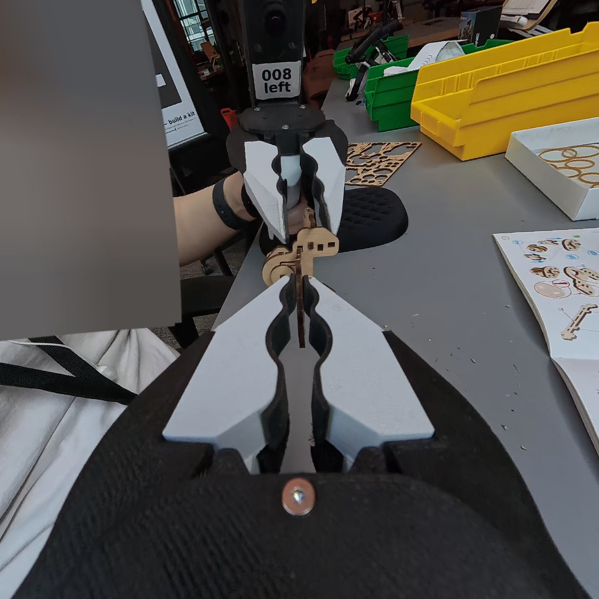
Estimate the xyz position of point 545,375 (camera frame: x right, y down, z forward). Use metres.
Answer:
(0.159, 0.049, 0.180)

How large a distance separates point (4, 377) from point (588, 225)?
494 millimetres

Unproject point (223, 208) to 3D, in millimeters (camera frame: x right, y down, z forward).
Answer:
(-87, -103, 321)

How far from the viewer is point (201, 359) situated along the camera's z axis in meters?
0.085

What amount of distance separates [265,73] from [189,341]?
48.7cm

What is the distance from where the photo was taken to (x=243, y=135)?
226mm

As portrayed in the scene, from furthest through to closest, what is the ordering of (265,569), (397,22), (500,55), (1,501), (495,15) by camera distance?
(397,22) → (495,15) → (500,55) → (1,501) → (265,569)

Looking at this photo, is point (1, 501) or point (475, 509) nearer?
point (475, 509)

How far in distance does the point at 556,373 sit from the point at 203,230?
0.354 m

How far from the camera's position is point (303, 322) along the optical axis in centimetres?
15.0

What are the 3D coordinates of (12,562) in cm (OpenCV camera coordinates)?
(-18.9, 17.3, 18.6)

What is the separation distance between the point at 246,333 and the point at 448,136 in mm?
472

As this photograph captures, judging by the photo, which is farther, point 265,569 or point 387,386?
point 387,386

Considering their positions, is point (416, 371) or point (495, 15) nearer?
point (416, 371)

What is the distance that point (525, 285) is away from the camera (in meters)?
0.223

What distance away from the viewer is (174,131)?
2.207 ft

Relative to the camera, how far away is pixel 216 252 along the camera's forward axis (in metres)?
0.919

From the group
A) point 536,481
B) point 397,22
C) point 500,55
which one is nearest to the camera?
point 536,481

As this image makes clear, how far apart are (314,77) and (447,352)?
2.144 m

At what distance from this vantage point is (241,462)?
0.058 meters

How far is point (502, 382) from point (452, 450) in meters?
0.159

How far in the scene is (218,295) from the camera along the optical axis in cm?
48.5

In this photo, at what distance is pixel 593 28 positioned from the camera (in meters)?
0.455
